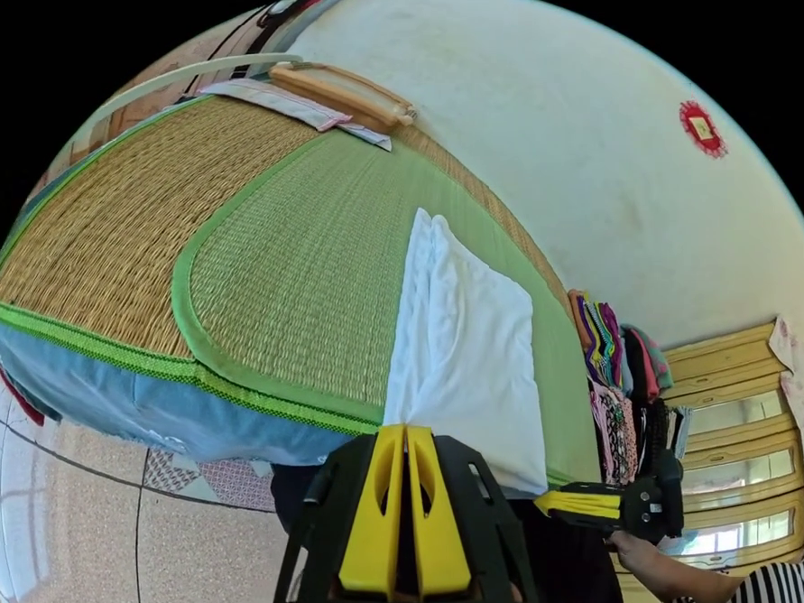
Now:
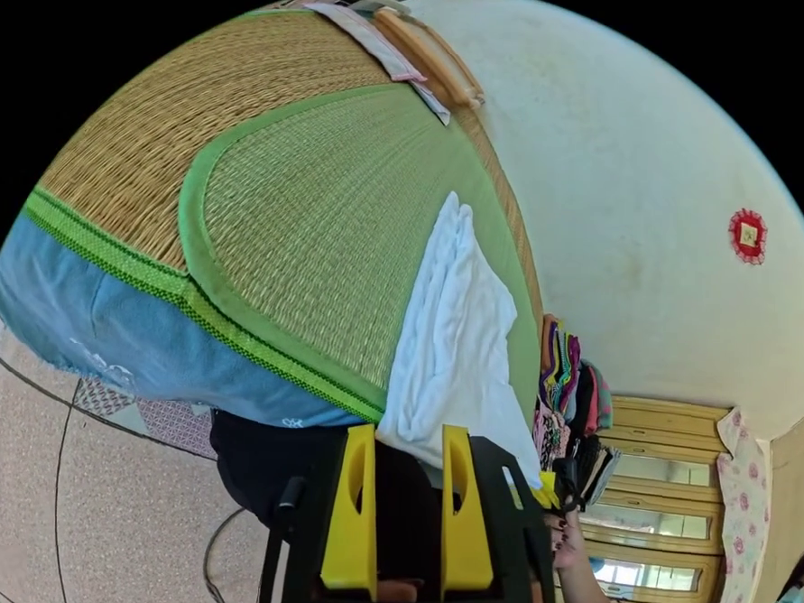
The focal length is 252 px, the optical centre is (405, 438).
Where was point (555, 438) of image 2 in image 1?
[618, 414]
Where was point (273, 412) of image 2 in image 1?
[303, 452]
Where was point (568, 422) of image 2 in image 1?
[628, 394]
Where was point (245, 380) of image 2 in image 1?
[267, 430]
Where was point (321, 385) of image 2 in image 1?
[330, 420]
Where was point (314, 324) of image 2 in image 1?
[310, 370]
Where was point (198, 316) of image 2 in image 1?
[212, 388]
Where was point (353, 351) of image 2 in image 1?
[354, 383]
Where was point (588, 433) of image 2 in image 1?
[652, 399]
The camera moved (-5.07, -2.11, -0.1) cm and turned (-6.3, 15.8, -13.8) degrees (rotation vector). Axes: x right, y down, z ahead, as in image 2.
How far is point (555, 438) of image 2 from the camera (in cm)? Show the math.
Match in image 1: (618, 414)
Lens distortion: too large to triangulate
Estimated depth ≈ 119.6 cm
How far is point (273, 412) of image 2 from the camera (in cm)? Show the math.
Match in image 1: (303, 452)
Lens distortion: too large to triangulate
Estimated depth ≈ 22.4 cm
